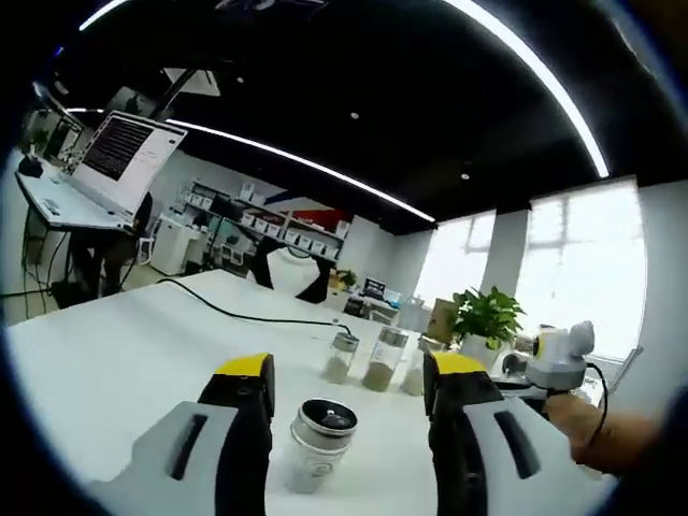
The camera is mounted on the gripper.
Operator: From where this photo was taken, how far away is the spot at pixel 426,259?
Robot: about 4.4 m
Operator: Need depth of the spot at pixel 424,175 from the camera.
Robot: about 3.3 m
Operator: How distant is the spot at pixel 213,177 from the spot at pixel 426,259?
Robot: about 5.3 m
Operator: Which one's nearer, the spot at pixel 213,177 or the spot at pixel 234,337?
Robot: the spot at pixel 234,337
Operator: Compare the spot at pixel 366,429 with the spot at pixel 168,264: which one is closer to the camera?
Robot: the spot at pixel 366,429
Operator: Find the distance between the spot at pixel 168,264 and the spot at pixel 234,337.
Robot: about 3.0 m
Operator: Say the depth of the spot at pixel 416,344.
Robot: about 0.9 m
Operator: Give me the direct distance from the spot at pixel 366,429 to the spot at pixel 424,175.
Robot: about 3.6 m
